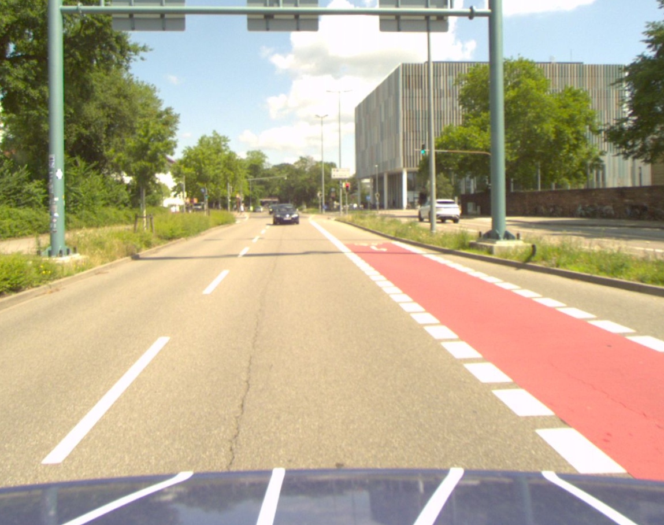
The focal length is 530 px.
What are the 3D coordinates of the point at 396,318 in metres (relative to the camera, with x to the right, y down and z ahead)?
(0.83, 0.74, 7.53)

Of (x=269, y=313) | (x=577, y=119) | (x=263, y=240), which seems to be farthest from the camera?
(x=577, y=119)

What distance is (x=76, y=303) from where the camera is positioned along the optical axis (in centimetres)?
882

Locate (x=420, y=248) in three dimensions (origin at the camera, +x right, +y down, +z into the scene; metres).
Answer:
(2.53, -0.47, 16.32)

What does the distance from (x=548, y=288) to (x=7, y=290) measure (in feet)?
30.1

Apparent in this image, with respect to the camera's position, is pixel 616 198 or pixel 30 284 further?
pixel 616 198

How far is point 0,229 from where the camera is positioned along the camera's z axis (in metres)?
18.8

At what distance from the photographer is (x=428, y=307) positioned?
27.1 feet

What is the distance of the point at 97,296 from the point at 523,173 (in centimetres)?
4971

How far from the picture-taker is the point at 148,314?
26.2 feet

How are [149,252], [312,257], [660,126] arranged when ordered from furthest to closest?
[660,126], [149,252], [312,257]

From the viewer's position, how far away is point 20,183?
2090 centimetres

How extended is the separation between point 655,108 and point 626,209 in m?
8.76

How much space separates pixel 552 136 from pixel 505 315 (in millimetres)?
46011

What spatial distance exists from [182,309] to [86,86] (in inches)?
869

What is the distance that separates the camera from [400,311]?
788cm

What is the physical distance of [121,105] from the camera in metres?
32.9

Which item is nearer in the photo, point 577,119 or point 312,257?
point 312,257

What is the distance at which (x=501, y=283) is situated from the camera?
10.1 m

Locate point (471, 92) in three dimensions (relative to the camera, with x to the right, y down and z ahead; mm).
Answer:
(14558, -18403, 56684)

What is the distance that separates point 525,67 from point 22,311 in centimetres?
5311

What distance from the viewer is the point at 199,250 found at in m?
18.3

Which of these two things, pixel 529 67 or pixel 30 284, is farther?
pixel 529 67
